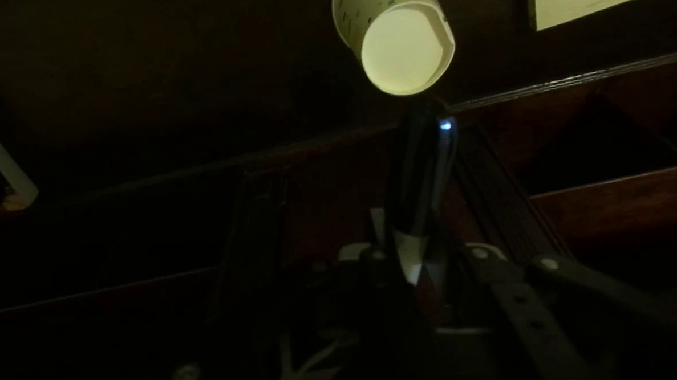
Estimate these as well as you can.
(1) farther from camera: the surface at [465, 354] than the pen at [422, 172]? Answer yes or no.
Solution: No.
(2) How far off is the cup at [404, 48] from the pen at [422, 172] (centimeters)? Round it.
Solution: 16 cm.
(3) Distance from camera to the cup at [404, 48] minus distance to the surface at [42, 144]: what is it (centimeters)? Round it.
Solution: -14 cm.
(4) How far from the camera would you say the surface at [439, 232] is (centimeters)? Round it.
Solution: 15 cm.
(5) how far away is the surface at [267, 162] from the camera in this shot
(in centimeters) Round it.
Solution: 43 cm.
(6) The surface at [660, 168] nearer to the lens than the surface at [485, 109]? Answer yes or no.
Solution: Yes.
